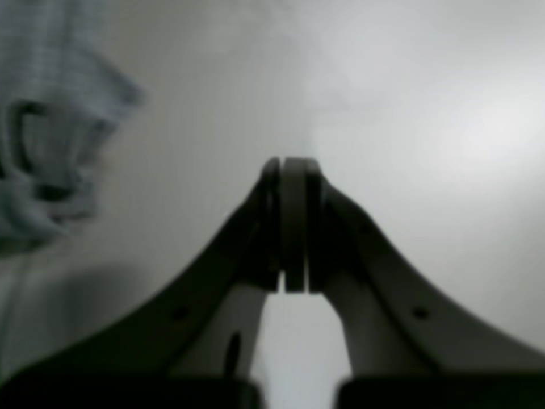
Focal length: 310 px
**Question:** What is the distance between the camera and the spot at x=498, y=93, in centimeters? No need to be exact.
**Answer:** About 20 cm from the camera.

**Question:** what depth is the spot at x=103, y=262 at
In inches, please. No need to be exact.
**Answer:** It's about 7 in away.

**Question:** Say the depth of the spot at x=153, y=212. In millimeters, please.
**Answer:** Close to 184 mm.

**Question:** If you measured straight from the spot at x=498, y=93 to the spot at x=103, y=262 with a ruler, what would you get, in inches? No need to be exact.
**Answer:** Approximately 11 in.

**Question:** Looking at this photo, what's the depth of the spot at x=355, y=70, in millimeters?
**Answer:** Close to 194 mm.

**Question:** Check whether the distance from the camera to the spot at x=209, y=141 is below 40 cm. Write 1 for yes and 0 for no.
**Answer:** 1

